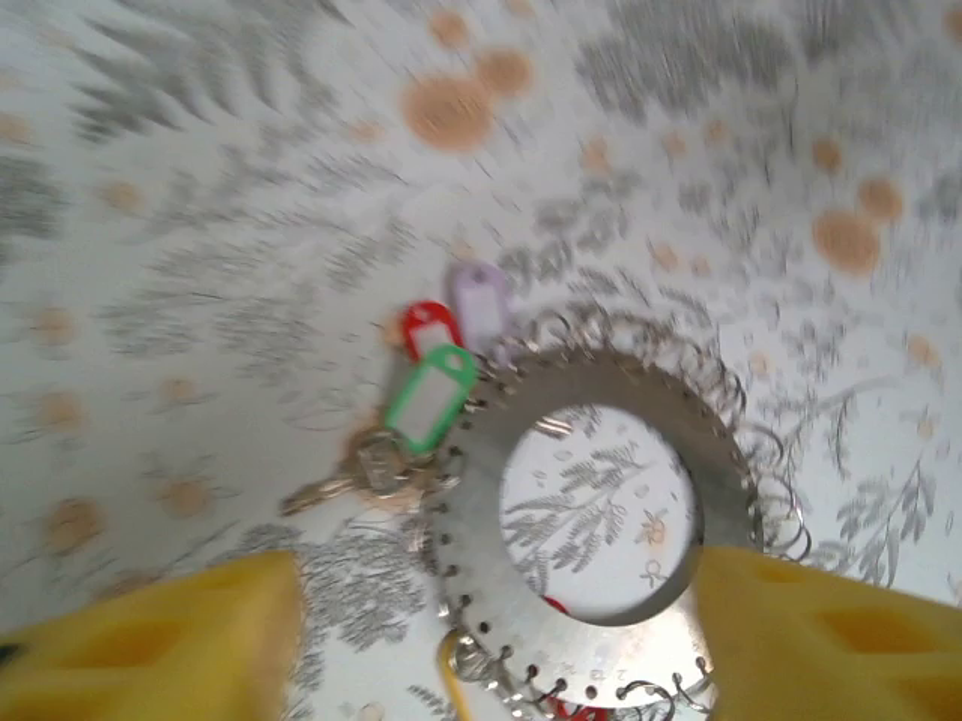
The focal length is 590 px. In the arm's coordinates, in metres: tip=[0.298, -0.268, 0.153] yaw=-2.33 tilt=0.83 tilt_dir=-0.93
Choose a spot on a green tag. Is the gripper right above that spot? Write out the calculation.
Green tag: at (427, 398)
Going straight down, the gripper lands at: (430, 580)
Gap right in the image ~ -0.004 m
Gap up in the image ~ 0.068 m
Image right, in the arm's axes = (cos(yaw), sin(yaw)) = (cos(-2.33), sin(-2.33)) = (-0.688, -0.725)
Image up, in the arm's axes = (-sin(yaw), cos(yaw)) = (0.725, -0.688)
Move = gap right * image right + gap up * image up = -0.004 * (-0.688, -0.725) + 0.068 * (0.725, -0.688) = (0.052, -0.044) m
Target = tip + move = (0.298, -0.268) + (0.052, -0.044) = (0.350, -0.312) m
Length of the move = sqrt(0.052**2 + (-0.044)**2) = 0.068 m
Lined up (within 0.02 m)? 0.068 >= 0.02, so no
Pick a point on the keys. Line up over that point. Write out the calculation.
Keys: at (359, 470)
Going straight down, the gripper lands at: (430, 580)
Gap right in the image ~ -0.029 m
Gap up in the image ~ 0.040 m
Image right, in the arm's axes = (cos(yaw), sin(yaw)) = (cos(-2.33), sin(-2.33)) = (-0.688, -0.725)
Image up, in the arm's axes = (-sin(yaw), cos(yaw)) = (0.725, -0.688)
Move = gap right * image right + gap up * image up = -0.029 * (-0.688, -0.725) + 0.040 * (0.725, -0.688) = (0.049, -0.006) m
Target = tip + move = (0.298, -0.268) + (0.049, -0.006) = (0.347, -0.274) m
Length of the move = sqrt(0.049**2 + (-0.006)**2) = 0.049 m
Lined up to begin with (within 0.02 m)? 0.049 >= 0.02, so no
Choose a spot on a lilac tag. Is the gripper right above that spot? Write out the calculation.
Lilac tag: at (477, 298)
Going straight down, the gripper lands at: (430, 580)
Gap right in the image ~ 0.017 m
Gap up in the image ~ 0.118 m
Image right, in the arm's axes = (cos(yaw), sin(yaw)) = (cos(-2.33), sin(-2.33)) = (-0.688, -0.725)
Image up, in the arm's axes = (-sin(yaw), cos(yaw)) = (0.725, -0.688)
Move = gap right * image right + gap up * image up = 0.017 * (-0.688, -0.725) + 0.118 * (0.725, -0.688) = (0.074, -0.094) m
Target = tip + move = (0.298, -0.268) + (0.074, -0.094) = (0.372, -0.362) m
Length of the move = sqrt(0.074**2 + (-0.094)**2) = 0.120 m
Lined up (within 0.02 m)? 0.120 >= 0.02, so no
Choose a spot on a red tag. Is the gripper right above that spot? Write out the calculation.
Red tag: at (426, 325)
Going straight down, the gripper lands at: (430, 580)
Gap right in the image ~ -0.005 m
Gap up in the image ~ 0.103 m
Image right, in the arm's axes = (cos(yaw), sin(yaw)) = (cos(-2.33), sin(-2.33)) = (-0.688, -0.725)
Image up, in the arm's axes = (-sin(yaw), cos(yaw)) = (0.725, -0.688)
Move = gap right * image right + gap up * image up = -0.005 * (-0.688, -0.725) + 0.103 * (0.725, -0.688) = (0.078, -0.067) m
Target = tip + move = (0.298, -0.268) + (0.078, -0.067) = (0.376, -0.335) m
Length of the move = sqrt(0.078**2 + (-0.067)**2) = 0.103 m
Lined up (within 0.02 m)? 0.103 >= 0.02, so no
